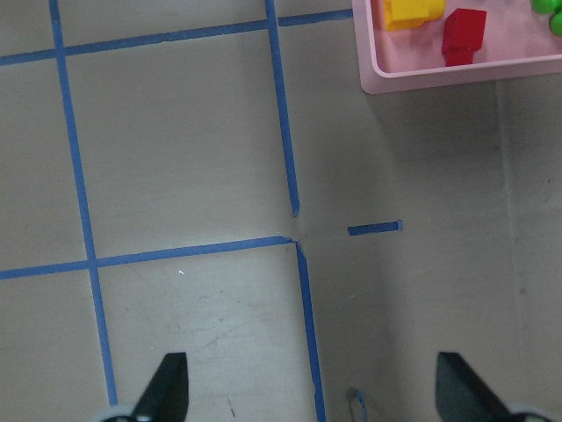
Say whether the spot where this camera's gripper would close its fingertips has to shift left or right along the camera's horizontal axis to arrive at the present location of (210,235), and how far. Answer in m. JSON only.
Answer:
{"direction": "left", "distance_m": 0.096}

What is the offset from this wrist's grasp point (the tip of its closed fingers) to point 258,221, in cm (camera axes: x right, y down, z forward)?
(-4.1, -4.8, 30.4)

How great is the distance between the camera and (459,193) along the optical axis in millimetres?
458

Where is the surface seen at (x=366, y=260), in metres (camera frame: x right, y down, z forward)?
(0.095, 0.055, 0.464)

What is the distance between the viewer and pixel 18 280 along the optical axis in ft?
1.553

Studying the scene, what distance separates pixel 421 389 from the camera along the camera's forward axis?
18.54 inches

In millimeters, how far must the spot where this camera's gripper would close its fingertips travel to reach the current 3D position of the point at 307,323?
317

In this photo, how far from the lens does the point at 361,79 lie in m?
0.446

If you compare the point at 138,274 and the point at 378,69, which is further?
the point at 138,274

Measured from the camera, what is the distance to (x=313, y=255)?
18.32 inches

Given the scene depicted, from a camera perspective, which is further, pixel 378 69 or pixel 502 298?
pixel 502 298

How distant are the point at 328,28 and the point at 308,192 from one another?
0.598ft

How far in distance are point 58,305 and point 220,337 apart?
0.193 m

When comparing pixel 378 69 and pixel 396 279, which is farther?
pixel 396 279

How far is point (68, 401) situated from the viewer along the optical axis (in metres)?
0.479

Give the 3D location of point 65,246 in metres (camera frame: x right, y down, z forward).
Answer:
(-0.252, 0.039, 0.470)

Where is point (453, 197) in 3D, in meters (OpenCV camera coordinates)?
(0.192, -0.017, 0.459)

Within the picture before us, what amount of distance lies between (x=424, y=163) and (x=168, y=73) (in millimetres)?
305

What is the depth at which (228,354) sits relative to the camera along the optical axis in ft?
1.553

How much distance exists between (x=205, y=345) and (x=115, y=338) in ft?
0.348

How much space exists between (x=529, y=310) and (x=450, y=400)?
15.85 inches

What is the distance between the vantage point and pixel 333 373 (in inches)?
18.59

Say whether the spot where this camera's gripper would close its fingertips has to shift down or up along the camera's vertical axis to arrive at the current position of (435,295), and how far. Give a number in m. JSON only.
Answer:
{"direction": "down", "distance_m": 0.037}

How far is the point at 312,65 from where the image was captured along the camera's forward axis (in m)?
0.454

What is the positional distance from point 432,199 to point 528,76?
17.1cm
